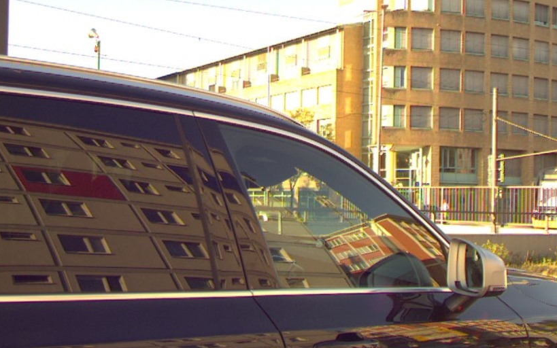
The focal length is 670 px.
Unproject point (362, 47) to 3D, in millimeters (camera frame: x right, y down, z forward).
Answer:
(8801, -13196, 76407)

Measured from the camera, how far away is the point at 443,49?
219ft

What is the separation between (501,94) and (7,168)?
7209cm

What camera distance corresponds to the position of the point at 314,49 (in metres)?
78.1

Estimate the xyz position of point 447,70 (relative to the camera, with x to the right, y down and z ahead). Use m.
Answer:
(15.43, -9.34, 67.20)

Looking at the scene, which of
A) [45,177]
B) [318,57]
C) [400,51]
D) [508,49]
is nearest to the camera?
[45,177]

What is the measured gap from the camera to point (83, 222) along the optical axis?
5.62 ft

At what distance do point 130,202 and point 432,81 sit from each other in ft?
219

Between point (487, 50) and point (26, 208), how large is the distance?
71.4 metres

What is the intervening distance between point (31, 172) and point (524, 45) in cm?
7495

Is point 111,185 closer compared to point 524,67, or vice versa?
point 111,185

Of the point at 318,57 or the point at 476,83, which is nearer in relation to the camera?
the point at 476,83

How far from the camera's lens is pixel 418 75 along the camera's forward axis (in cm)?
6616

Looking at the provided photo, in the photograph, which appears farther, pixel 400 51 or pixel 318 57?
pixel 318 57

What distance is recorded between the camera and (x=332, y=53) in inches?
2951

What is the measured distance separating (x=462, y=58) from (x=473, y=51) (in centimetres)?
138

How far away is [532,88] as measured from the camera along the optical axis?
72.3m

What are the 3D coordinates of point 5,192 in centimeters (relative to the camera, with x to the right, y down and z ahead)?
(-59, 4, 137)

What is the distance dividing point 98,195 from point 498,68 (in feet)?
236

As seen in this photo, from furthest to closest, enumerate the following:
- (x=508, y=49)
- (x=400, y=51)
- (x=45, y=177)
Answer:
(x=508, y=49), (x=400, y=51), (x=45, y=177)

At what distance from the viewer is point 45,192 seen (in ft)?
4.68

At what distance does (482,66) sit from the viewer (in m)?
68.6

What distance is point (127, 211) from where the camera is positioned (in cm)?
158
